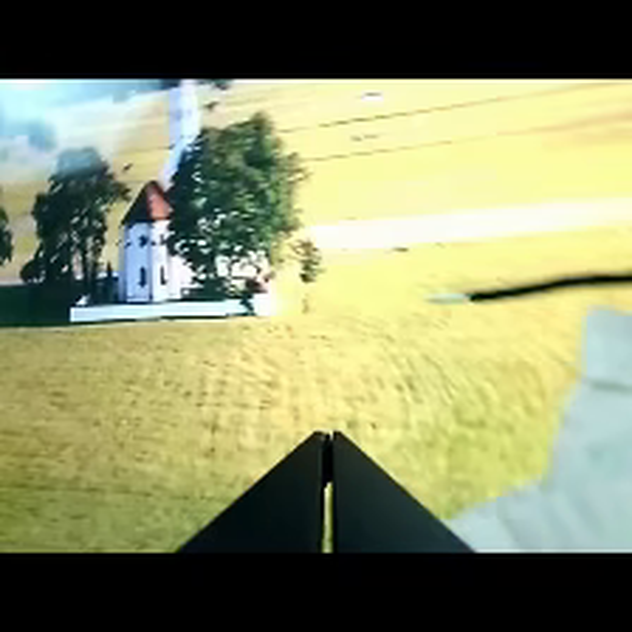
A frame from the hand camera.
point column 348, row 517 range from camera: 12.5cm
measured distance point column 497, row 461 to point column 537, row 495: 2.7cm
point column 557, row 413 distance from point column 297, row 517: 28.2cm
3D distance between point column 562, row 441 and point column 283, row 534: 29.0cm
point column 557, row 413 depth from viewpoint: 35.4cm
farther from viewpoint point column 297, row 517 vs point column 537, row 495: Point column 537, row 495
